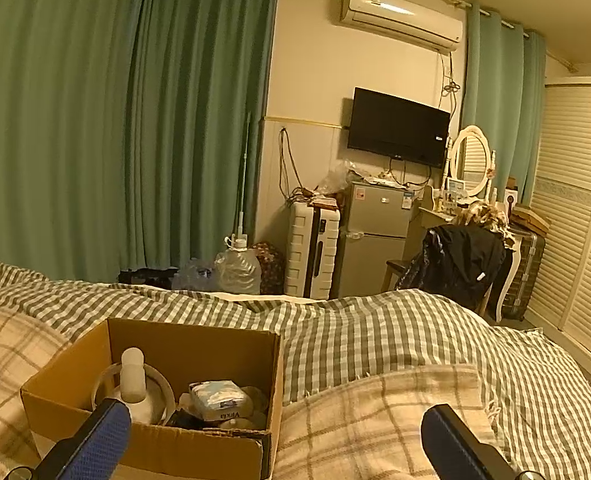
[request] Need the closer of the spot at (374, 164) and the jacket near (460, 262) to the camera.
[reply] The jacket near (460, 262) is closer to the camera.
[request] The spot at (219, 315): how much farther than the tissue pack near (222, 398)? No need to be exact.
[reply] The spot at (219, 315) is farther by 1 ft.
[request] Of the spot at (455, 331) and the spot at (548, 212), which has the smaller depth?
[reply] The spot at (455, 331) is closer to the camera.
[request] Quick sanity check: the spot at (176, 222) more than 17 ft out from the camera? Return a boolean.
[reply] False
